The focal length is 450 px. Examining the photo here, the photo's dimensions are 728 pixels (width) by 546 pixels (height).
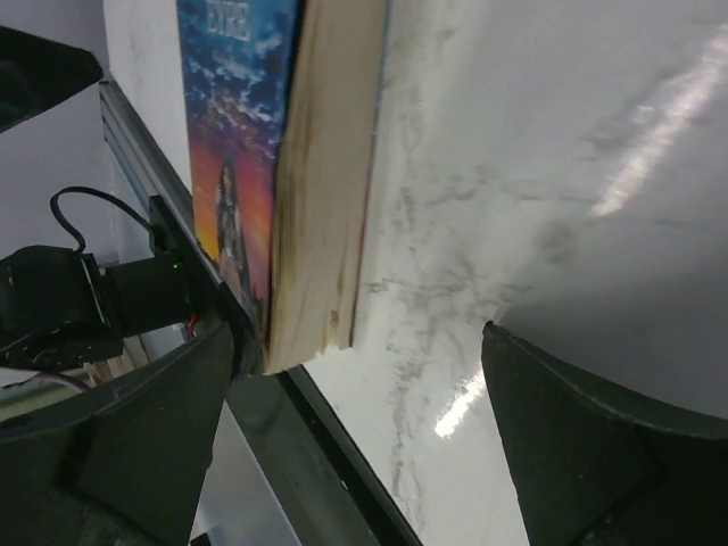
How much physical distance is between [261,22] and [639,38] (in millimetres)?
124

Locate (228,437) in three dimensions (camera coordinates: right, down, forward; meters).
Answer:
(-0.135, 0.164, 0.445)

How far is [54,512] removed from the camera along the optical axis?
6.4cm

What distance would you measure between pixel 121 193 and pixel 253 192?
47.8 cm

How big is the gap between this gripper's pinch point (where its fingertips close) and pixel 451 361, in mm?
45

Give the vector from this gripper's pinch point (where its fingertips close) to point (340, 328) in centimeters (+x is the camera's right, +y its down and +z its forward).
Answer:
(-0.9, 0.6, 6.8)

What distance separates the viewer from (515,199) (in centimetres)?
13.3

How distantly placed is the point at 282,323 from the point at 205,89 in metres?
0.130

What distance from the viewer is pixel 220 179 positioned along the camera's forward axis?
0.240 meters

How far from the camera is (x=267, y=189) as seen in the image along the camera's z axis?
0.185 m

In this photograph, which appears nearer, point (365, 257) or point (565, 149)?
point (565, 149)

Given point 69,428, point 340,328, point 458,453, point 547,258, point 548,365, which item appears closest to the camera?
point 69,428

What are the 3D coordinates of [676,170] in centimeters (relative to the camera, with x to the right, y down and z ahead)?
(7.1, -2.3, 9.9)

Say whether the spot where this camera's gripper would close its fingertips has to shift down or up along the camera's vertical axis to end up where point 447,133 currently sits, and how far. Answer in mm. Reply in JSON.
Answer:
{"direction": "up", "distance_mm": 67}

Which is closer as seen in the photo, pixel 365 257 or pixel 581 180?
pixel 581 180

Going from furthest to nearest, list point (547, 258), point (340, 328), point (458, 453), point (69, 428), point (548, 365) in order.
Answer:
point (340, 328) > point (458, 453) > point (547, 258) > point (548, 365) > point (69, 428)

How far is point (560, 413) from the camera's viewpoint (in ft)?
0.300

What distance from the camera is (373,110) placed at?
0.560ft

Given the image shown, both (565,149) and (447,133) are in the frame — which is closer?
(565,149)

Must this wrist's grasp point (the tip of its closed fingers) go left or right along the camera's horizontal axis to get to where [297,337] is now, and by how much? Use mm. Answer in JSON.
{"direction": "left", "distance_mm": 28}

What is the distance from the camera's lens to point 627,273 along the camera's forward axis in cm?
11.3

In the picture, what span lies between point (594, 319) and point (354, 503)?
0.198 meters

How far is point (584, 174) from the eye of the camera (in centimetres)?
11.5

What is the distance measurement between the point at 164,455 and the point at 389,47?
145mm

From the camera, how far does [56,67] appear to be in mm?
198

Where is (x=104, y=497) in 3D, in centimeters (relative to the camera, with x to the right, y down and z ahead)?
(-4.4, 3.8, 7.6)

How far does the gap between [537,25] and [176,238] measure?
355mm
